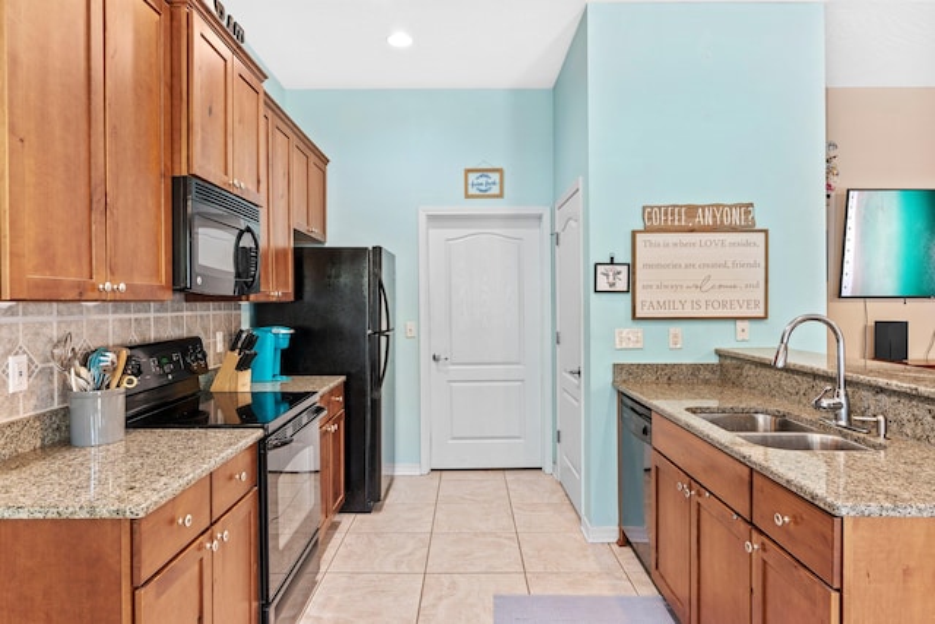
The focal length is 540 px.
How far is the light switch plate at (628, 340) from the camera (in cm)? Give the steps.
Endpoints: (614, 338), (643, 338)
Real span ≈ 16.1 cm
Span in the image = 643 - 614 = 29 px
Depth = focal length × real span / span in the image = 540 × 16.1 / 29 = 299.8 cm
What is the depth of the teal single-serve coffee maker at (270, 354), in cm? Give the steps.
Endpoints: (272, 326), (272, 381)
Real span ≈ 31.4 cm
Span in the image = 381 - 326 = 55 px
Depth = focal length × real span / span in the image = 540 × 31.4 / 55 = 308.3 cm
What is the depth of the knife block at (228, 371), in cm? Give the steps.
Endpoints: (230, 350), (230, 392)
Real span ≈ 21.0 cm
Span in the image = 392 - 350 = 42 px
Depth = focal length × real span / span in the image = 540 × 21.0 / 42 = 270.0 cm
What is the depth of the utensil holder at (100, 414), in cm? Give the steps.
Endpoints: (98, 390), (98, 446)
Real span ≈ 17.6 cm
Span in the image = 446 - 390 = 56 px
Depth = focal length × real span / span in the image = 540 × 17.6 / 56 = 169.7 cm
